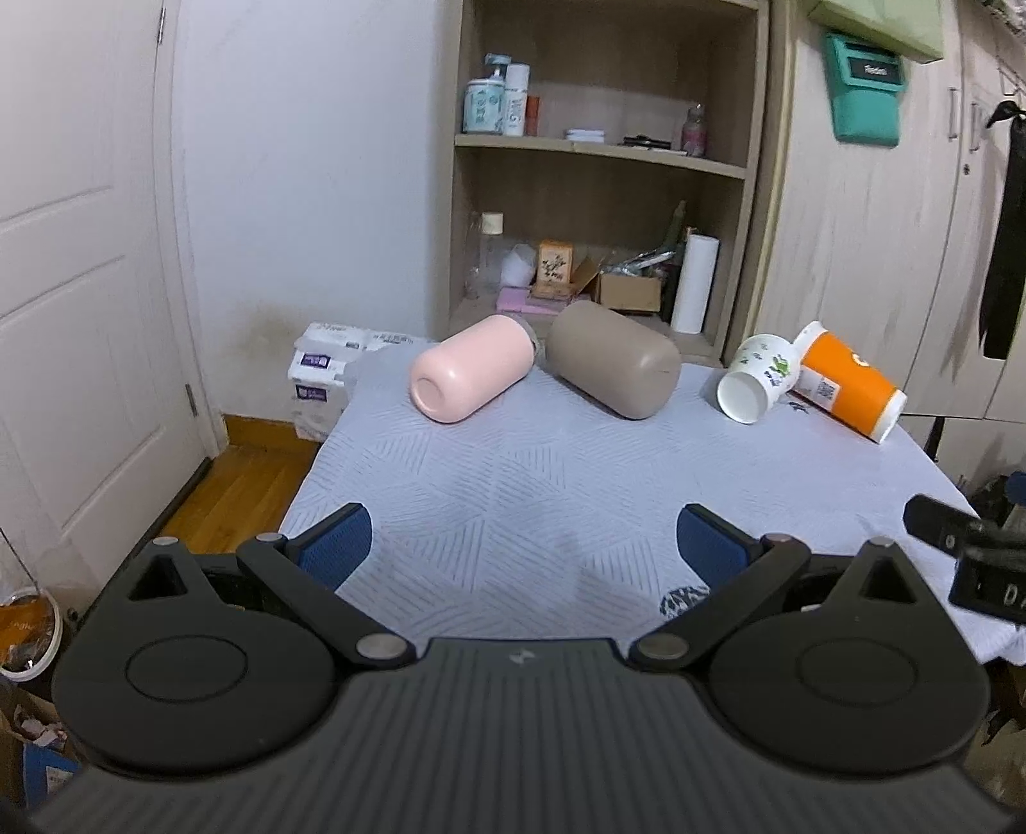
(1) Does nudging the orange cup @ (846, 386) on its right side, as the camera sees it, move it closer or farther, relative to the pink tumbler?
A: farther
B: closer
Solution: B
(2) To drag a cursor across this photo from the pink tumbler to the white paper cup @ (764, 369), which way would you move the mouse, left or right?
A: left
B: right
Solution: B
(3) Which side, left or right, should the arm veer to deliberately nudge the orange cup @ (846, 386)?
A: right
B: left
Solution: A
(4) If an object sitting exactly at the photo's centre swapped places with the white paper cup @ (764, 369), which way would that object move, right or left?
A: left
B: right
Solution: B
